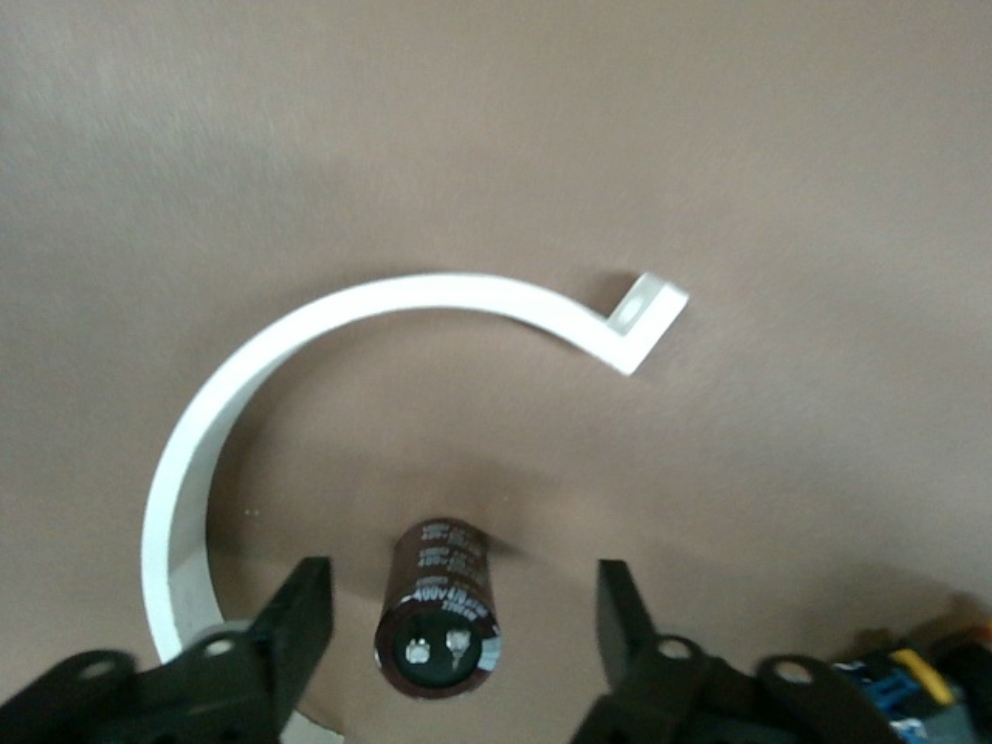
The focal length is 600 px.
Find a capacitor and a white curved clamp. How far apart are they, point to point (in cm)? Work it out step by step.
Capacitor: pixel (440, 608), depth ~ 13.9 cm
White curved clamp: pixel (292, 335), depth ~ 14.5 cm
Offset across the image ~ 7.4 cm
Depth offset = 14.5 - 13.9 = 0.6 cm
Straight-line distance = sqrt(offset across the image**2 + depth offset**2) = sqrt(7.4**2 + 0.6**2) = 7.4 cm
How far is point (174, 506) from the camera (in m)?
0.151
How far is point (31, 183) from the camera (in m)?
0.159
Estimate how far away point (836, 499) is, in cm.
19.1
